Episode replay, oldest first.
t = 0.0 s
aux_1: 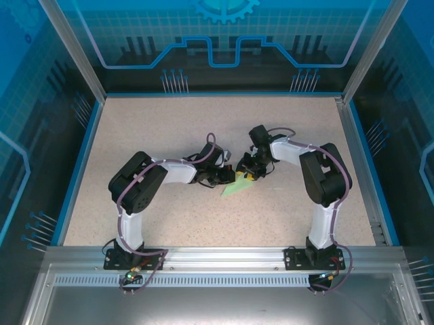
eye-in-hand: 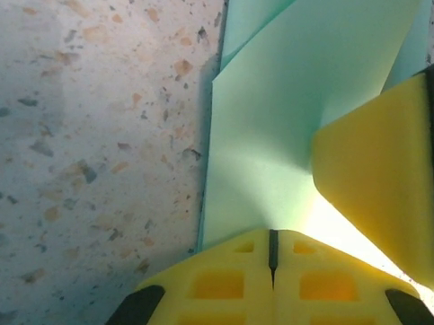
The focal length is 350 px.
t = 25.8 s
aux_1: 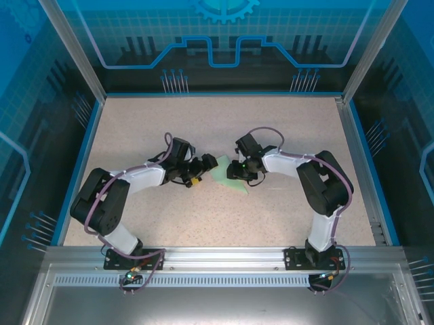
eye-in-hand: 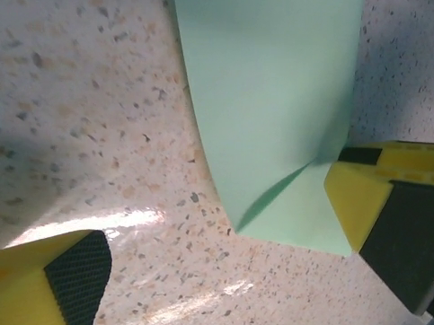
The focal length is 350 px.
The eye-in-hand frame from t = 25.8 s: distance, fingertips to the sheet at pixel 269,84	2.9 in
